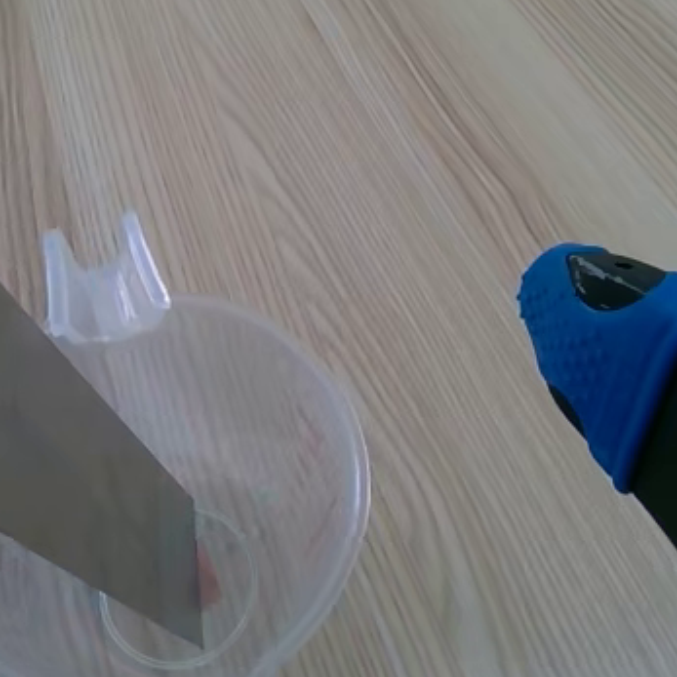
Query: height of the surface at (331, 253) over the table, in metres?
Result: 0.000 m
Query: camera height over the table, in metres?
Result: 0.247 m
